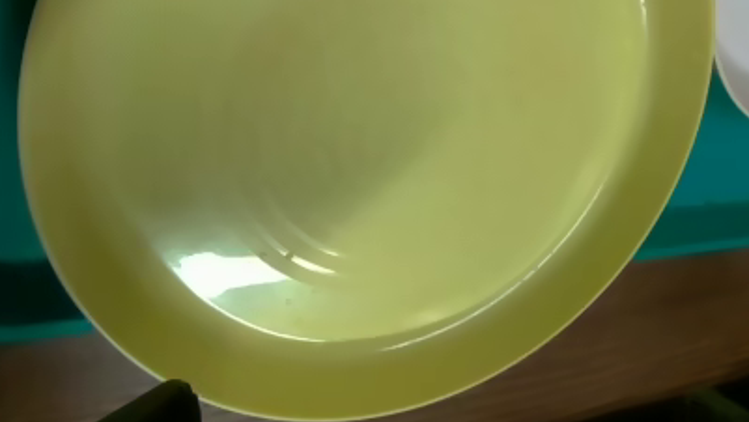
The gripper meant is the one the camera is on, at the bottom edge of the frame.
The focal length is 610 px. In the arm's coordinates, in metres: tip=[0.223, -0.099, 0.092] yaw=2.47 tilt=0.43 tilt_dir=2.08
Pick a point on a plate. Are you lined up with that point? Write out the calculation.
Plate: at (370, 53)
Where the gripper would land: (302, 135)
Offset right in the image ≈ 0.021 m
Offset up in the image ≈ 0.020 m
Image right, in the arm's axes = (cos(yaw), sin(yaw)) = (cos(2.47), sin(2.47)) = (-0.783, 0.622)
Image up, in the arm's axes = (-sin(yaw), cos(yaw)) = (-0.622, -0.783)
Move = offset right * image right + offset up * image up = 0.021 * (-0.783, 0.622) + 0.020 * (-0.622, -0.783) = (-0.029, -0.003) m
Target = tip + move = (0.223, -0.099) + (-0.029, -0.003) = (0.194, -0.102) m
Length of the move = sqrt((-0.029)^2 + (-0.003)^2) = 0.029 m
Lined up (within 0.02 m)? 0.029 >= 0.02, so no
